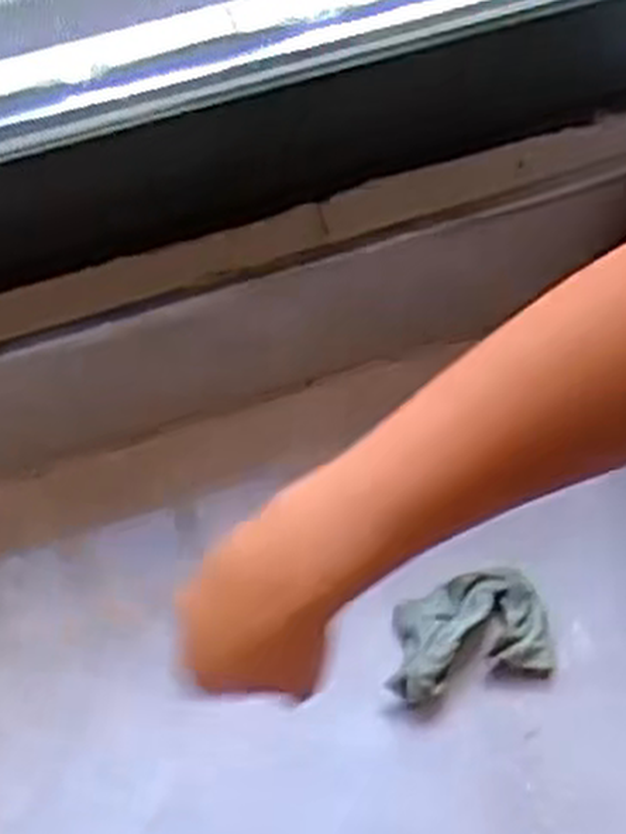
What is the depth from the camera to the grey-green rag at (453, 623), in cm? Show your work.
Opposite edges: (385, 684), (553, 645)
Physical span across the view ~ 10.0 cm
Span in the image = sqrt((553 - 385)**2 + (684 - 645)**2) = 172 px
Focal length ~ 1120 px
Distance from the camera = focal length * physical span / span in the image = 1120 * 10.0 / 172 = 65.1 cm
